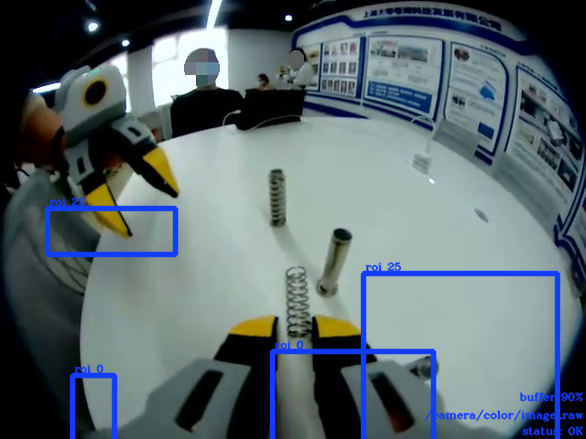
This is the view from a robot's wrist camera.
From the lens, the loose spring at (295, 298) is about 13.4 centimeters away.
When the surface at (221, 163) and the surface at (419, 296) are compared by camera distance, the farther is the surface at (221, 163).
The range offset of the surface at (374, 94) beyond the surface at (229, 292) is 189.2 centimeters.
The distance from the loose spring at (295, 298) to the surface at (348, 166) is 25.5 centimeters.
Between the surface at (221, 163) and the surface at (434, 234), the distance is 35.1 centimeters.
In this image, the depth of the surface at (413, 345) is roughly 10.2 centimeters.
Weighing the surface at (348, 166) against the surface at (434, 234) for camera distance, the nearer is the surface at (434, 234).
